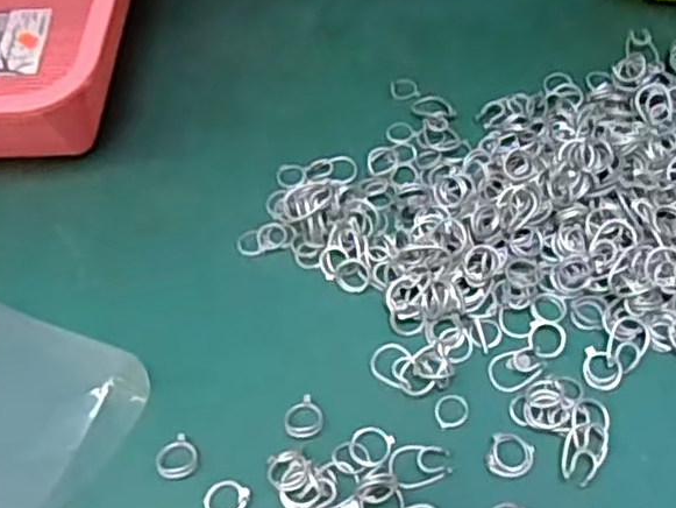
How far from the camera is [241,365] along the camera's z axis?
1.474 ft

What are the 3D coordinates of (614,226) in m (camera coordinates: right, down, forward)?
(0.161, -0.016, 0.450)

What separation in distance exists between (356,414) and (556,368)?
11.1cm

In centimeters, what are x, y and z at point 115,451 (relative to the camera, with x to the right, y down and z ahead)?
(-11.3, 10.2, 42.8)

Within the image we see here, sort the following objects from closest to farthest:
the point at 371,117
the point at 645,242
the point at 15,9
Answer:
the point at 645,242 → the point at 371,117 → the point at 15,9

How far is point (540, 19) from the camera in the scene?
598 millimetres

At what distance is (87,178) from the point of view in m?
0.54

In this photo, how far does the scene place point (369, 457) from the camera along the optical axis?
408 mm

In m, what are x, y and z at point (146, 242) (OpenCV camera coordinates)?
(-0.114, -0.006, 0.508)

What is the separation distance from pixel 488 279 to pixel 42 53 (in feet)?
1.21

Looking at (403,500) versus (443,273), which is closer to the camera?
(403,500)

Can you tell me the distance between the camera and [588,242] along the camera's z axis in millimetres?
453

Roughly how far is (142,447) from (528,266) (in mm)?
233

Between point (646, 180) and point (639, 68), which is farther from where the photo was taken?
point (639, 68)

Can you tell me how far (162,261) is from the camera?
496mm

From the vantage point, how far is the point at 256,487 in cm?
40.6

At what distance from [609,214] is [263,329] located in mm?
211

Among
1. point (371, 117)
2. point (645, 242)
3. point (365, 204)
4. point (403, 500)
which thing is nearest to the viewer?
point (403, 500)

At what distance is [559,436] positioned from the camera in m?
0.40

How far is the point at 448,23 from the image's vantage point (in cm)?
60.1

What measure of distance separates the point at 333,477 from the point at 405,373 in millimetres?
67

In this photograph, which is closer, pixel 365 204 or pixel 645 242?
pixel 645 242

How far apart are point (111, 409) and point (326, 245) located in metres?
0.15
